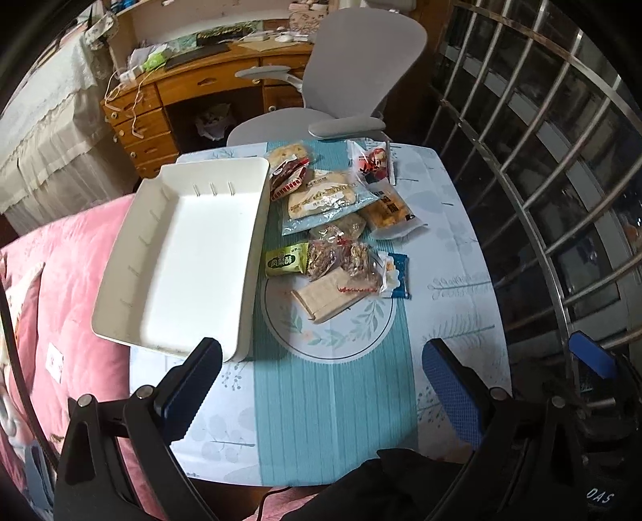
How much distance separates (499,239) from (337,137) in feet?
1.607

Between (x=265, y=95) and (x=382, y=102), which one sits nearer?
(x=382, y=102)

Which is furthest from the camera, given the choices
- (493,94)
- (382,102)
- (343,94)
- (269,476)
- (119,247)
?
(343,94)

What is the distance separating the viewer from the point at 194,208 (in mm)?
432

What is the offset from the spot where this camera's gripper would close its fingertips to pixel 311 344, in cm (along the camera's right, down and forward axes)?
(-1.2, 6.9, 21.7)

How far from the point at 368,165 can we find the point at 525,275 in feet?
1.483

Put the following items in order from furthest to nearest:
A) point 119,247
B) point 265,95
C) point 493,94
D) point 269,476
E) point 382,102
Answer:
point 265,95, point 382,102, point 493,94, point 119,247, point 269,476

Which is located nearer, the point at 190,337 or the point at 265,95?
the point at 190,337

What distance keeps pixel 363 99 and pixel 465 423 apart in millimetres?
838

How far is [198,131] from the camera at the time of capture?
1224 mm

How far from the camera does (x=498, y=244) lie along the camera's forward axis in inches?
20.85

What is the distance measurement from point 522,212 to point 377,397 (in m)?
0.511

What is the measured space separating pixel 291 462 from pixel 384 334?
23.8 centimetres

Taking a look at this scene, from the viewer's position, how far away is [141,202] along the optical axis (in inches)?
13.88

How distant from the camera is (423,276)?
40.2cm

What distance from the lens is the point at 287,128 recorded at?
83.8cm

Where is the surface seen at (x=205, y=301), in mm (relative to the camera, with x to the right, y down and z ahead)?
(-180, 46, 360)

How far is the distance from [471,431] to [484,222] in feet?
2.247

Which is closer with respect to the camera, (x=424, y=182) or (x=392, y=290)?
(x=392, y=290)

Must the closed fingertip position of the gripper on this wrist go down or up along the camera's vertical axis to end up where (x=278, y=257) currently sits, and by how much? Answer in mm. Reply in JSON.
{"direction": "up", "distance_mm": 58}

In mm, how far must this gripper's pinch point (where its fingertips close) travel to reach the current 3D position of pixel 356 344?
237

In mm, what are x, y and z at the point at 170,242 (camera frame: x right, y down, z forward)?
(-278, -57, 399)

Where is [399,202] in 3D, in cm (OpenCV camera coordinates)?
(13.9, -12.3, 40.7)

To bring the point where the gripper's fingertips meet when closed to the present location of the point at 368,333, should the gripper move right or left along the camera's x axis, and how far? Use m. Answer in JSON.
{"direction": "right", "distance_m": 0.074}

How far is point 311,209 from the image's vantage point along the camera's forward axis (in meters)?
0.368

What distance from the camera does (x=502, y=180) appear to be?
0.461 meters

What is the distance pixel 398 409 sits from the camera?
31.2cm
